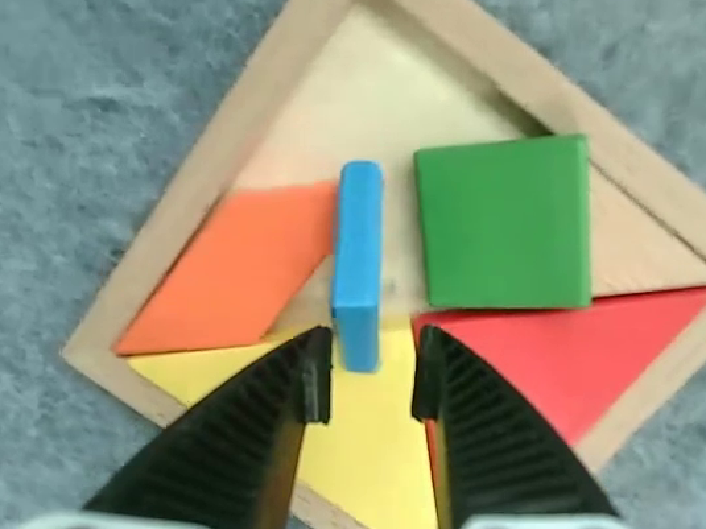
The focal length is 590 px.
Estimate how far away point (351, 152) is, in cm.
13.4
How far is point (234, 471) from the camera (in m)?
0.09
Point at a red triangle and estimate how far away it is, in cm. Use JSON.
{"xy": [581, 344], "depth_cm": 13.5}
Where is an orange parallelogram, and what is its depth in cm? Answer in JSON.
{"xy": [242, 275], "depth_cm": 13.5}
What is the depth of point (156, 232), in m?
0.13
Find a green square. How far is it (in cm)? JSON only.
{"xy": [506, 224], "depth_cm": 12.5}
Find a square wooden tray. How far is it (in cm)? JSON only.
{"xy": [279, 63], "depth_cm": 12.5}
